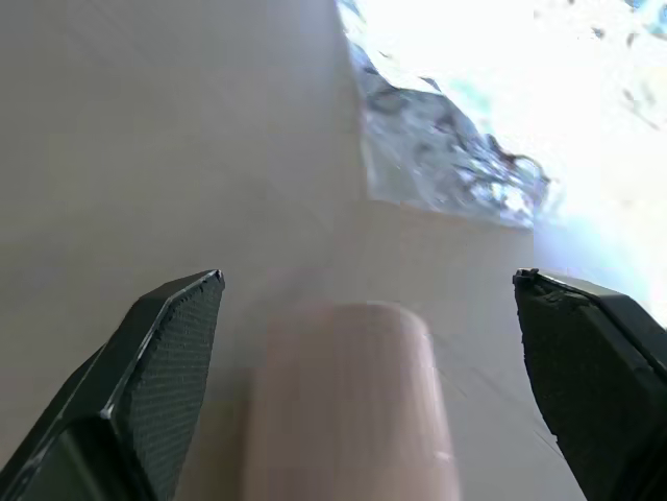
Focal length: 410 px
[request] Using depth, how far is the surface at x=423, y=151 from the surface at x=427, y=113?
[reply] 1.7 in
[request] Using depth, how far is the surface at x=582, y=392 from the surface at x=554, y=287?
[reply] 0.8 in
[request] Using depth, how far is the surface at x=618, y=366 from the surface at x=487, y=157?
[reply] 12.6 in
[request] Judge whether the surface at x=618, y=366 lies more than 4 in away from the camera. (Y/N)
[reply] N
